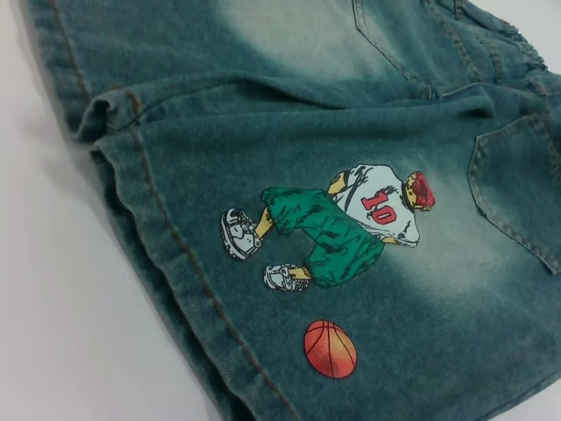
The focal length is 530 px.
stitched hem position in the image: column 166, row 254
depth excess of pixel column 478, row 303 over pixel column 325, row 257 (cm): 5
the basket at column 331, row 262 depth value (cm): not in this picture
